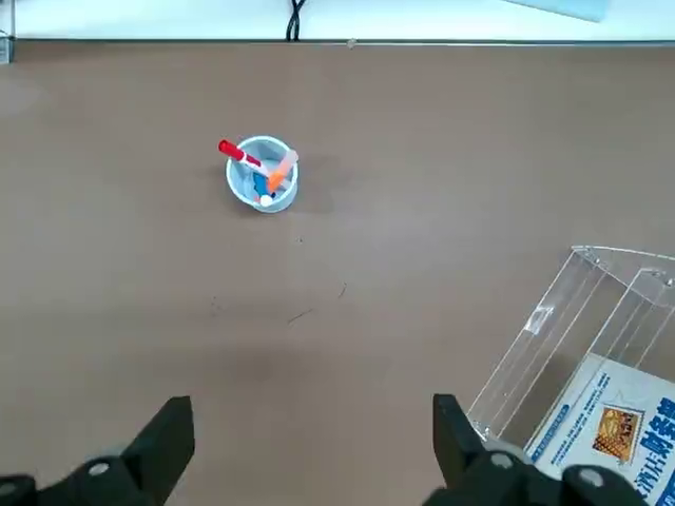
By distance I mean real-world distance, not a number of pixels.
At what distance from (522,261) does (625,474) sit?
0.299 metres

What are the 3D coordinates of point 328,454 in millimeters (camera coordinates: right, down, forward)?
(-16, 301, 612)

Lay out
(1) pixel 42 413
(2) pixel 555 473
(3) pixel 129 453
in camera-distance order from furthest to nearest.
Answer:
(1) pixel 42 413, (2) pixel 555 473, (3) pixel 129 453

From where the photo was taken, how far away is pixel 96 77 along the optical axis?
2.013ft

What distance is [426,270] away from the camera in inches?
24.52

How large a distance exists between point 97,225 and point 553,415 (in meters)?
0.698

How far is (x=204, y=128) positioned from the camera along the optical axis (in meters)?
0.617

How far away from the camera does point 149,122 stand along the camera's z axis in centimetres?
61.4

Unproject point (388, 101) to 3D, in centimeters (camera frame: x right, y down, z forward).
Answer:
(7.6, -23.6, 62.6)

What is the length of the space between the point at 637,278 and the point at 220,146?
0.647m

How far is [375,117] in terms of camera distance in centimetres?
62.5

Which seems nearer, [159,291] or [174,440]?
[174,440]

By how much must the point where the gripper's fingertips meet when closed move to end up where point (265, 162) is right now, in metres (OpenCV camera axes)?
(-0.094, -0.183, 0.414)

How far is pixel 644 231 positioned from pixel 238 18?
711mm

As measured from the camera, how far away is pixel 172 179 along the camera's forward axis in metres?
0.614

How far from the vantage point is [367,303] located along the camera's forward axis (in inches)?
24.37

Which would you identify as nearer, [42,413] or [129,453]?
[129,453]

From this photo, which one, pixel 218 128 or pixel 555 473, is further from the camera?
pixel 218 128

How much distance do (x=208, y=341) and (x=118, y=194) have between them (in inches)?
10.18

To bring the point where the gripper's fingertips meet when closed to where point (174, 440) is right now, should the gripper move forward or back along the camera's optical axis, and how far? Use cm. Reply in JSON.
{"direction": "back", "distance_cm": 2.8}

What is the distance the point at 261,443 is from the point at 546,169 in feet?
1.988

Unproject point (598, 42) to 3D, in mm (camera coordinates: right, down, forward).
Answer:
(409, -335, 638)

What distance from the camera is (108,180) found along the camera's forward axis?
0.610 m

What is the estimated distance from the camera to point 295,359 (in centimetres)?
61.4

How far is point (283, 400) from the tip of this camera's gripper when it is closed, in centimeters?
49.0

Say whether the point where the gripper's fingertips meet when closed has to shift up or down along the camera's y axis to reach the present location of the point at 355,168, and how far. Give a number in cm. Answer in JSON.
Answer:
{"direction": "up", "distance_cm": 18.7}

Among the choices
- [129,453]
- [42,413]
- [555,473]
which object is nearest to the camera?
[129,453]
